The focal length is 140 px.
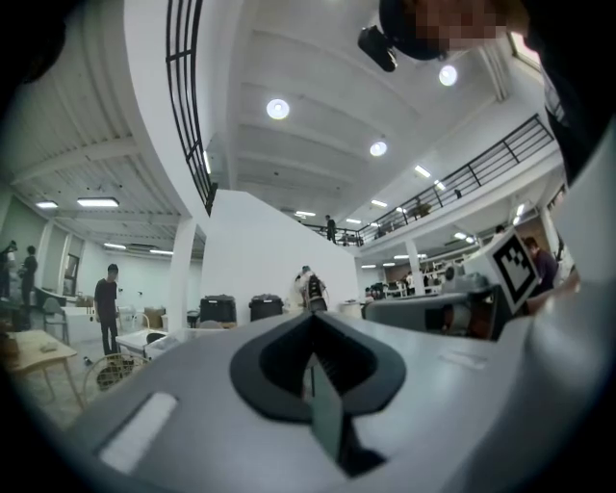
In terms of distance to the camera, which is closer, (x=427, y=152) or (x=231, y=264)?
(x=231, y=264)

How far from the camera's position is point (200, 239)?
2.94m

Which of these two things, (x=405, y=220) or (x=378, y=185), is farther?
(x=378, y=185)

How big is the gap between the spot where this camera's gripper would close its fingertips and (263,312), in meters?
2.45

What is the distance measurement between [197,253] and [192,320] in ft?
9.55

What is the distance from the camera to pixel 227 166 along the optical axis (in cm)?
417.8

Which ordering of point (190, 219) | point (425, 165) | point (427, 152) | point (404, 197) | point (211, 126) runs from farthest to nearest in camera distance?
point (404, 197), point (425, 165), point (427, 152), point (211, 126), point (190, 219)

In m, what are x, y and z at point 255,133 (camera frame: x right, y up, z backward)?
(-1.916, 3.904, -4.262)

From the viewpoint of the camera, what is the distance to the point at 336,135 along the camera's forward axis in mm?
4599

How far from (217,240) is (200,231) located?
17.01 inches

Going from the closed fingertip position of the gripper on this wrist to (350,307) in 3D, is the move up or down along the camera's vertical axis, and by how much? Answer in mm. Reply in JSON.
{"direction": "down", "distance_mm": 1513}

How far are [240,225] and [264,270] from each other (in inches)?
47.49

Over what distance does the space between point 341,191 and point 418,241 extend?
15.256ft

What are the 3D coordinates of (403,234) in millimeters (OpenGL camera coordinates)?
(3245, 293, -4480)

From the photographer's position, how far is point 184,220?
2.00 meters

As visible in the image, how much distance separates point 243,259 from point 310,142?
15.763ft

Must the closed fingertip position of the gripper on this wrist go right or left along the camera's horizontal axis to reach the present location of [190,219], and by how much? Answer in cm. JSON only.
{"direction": "left", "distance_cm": 203.8}

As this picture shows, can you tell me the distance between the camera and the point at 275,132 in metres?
4.34

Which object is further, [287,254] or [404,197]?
[404,197]

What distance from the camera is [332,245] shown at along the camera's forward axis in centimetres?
416.8

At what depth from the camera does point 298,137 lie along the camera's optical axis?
461.7cm

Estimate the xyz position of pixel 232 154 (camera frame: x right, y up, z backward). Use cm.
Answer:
(-270.5, 311.2, -428.5)

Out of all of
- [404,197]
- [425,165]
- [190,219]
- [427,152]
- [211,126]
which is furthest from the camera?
[404,197]

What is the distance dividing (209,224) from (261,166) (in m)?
3.99

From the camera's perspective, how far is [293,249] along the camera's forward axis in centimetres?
360.6

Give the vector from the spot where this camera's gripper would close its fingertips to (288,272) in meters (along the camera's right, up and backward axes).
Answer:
(-0.506, -0.654, -3.235)

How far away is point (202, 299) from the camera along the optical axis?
191.6 cm
